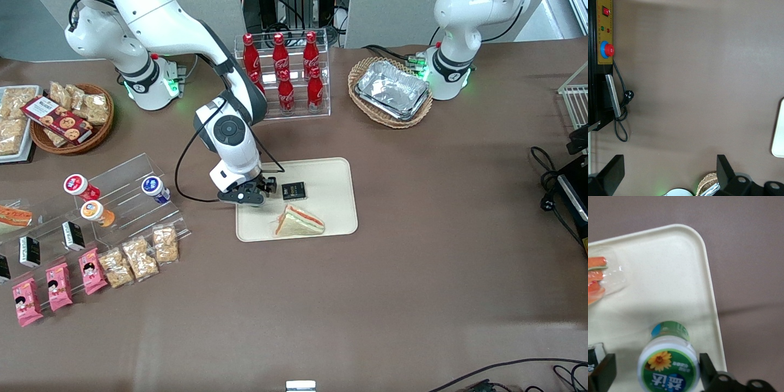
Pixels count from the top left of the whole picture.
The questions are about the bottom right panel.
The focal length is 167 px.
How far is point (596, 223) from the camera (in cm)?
20.8
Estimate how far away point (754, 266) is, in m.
0.21
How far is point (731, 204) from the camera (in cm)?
20.2
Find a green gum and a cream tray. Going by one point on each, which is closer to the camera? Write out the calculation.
Green gum: pixel (668, 371), depth ≈ 13.7 cm
Cream tray: pixel (672, 274), depth ≈ 21.1 cm
Depths: 13.7 < 21.1
Answer: green gum
